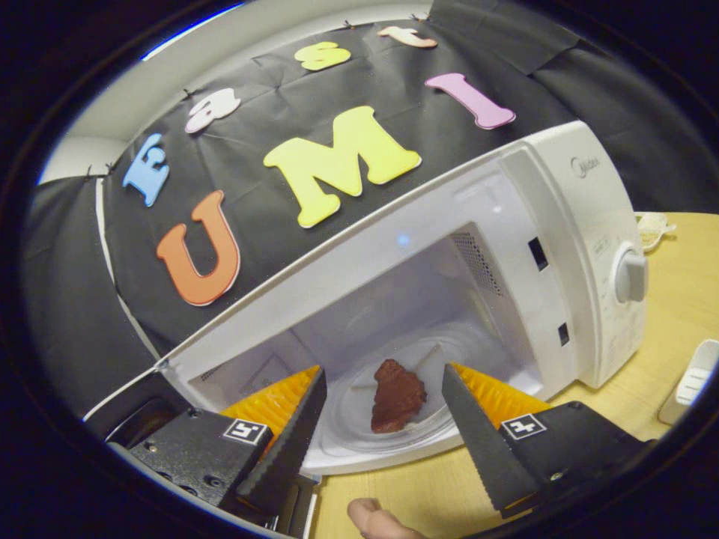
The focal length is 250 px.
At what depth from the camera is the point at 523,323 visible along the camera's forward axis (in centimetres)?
13.5

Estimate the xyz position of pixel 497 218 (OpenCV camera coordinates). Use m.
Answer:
(0.081, -0.035, 0.121)

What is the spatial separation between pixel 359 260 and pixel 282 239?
1.615 feet

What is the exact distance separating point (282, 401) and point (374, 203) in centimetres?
52.0

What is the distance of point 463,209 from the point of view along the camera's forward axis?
4.86 inches

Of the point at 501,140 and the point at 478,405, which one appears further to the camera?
the point at 501,140

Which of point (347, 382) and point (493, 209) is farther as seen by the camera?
point (347, 382)

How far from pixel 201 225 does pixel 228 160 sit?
23.5cm

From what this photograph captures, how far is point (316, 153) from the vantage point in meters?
0.550

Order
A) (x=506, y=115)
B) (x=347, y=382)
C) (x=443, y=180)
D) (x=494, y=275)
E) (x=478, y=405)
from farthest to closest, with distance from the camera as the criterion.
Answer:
(x=506, y=115)
(x=347, y=382)
(x=494, y=275)
(x=443, y=180)
(x=478, y=405)

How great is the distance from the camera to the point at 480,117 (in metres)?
0.463

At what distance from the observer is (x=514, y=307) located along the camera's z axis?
0.136 m

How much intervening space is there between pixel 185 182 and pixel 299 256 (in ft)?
1.646

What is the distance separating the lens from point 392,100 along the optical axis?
0.502 m

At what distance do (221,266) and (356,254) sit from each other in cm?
58.7

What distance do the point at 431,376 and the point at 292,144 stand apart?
2.217 feet

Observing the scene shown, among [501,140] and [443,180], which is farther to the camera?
[501,140]

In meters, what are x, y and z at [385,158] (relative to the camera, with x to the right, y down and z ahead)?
(0.059, -0.312, 0.528)

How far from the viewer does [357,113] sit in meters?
0.523

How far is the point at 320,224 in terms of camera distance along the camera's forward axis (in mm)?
568

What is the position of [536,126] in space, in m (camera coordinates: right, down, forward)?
(0.528, -0.507, 0.441)

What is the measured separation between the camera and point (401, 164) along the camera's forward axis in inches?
20.65

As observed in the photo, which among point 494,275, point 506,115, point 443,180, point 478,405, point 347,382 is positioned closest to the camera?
point 478,405
